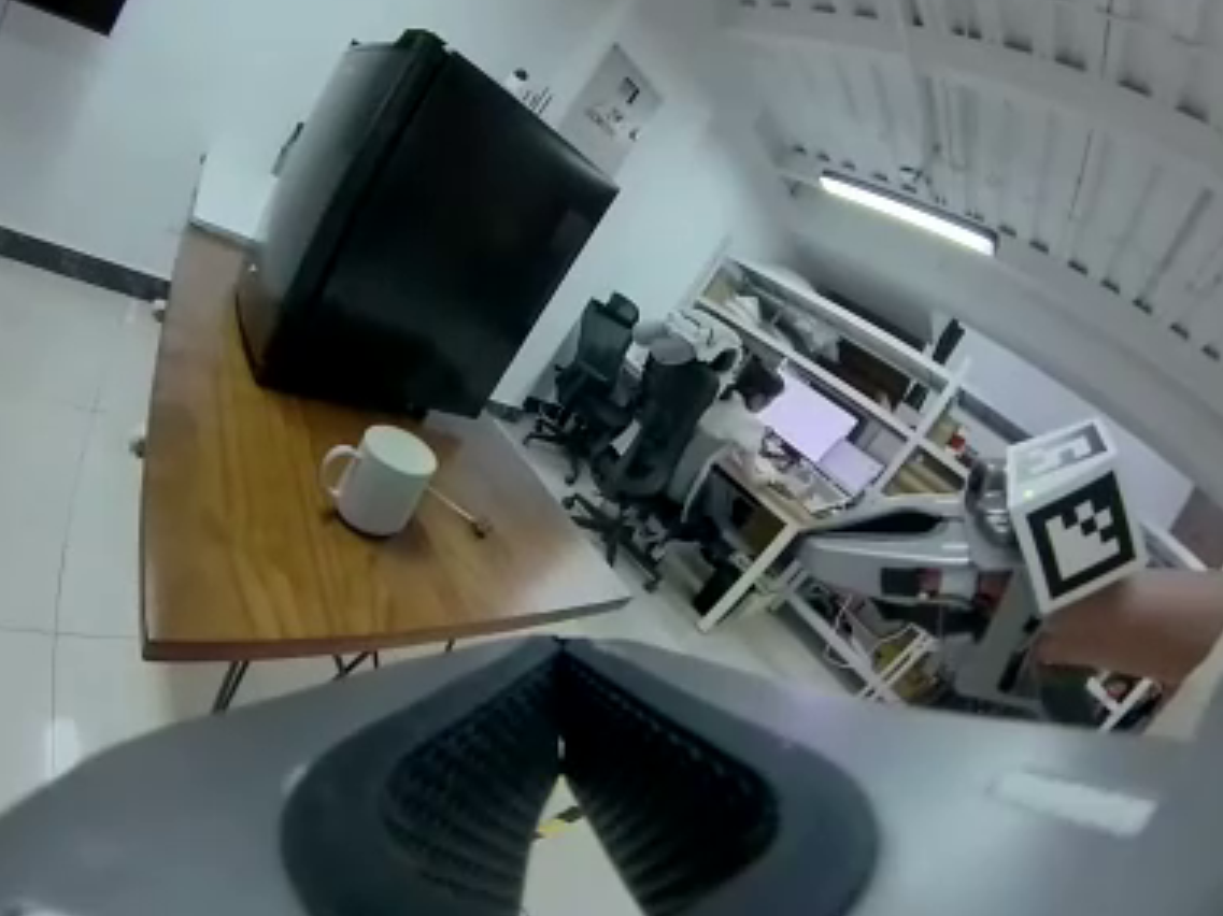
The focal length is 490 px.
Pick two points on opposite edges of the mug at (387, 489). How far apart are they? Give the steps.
True span ≈ 10.1 cm
Opposite edges: (359, 440), (408, 524)
Span in the image = √((408 - 359)² + (524 - 440)²) = 97 px
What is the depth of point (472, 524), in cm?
62.3
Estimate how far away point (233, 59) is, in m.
1.488
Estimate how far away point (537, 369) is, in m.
3.092
